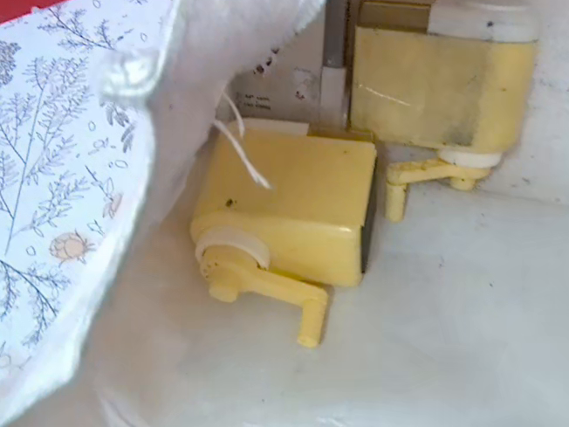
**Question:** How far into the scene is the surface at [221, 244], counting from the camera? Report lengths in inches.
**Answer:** approximately 10.9 in

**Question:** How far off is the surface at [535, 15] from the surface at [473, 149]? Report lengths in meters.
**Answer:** approximately 0.062 m

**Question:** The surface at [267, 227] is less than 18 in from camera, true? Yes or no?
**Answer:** yes

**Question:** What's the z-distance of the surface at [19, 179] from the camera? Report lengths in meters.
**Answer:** approximately 0.373 m

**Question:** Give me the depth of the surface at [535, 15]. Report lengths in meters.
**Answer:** approximately 0.284 m

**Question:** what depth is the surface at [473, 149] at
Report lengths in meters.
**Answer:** approximately 0.294 m

